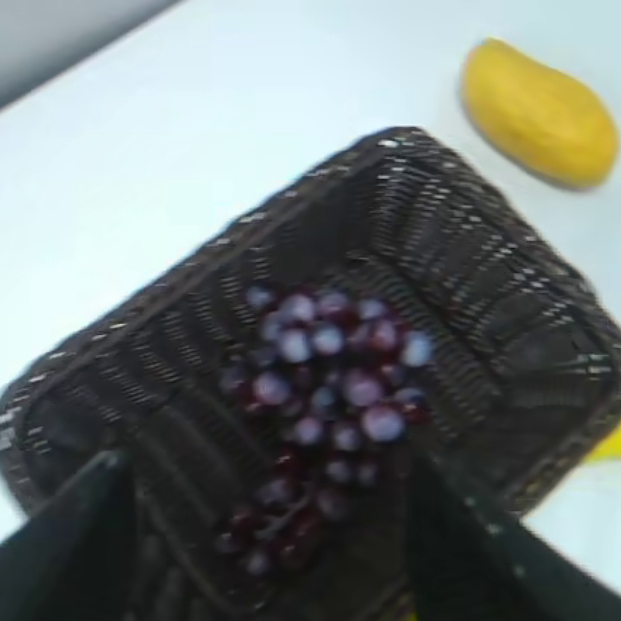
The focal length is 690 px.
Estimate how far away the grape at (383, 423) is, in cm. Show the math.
Physical size ≈ 2.5 cm
Opposite edges: (362, 423), (404, 423)
Size in pixels = 404 − 362 = 42 px
Depth = focal length × physical size ÷ size in pixels = 690 × 2.5 ÷ 42 = 41.1 cm
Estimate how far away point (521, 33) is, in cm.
51.9
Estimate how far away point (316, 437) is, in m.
0.41
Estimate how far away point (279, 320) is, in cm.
41.7
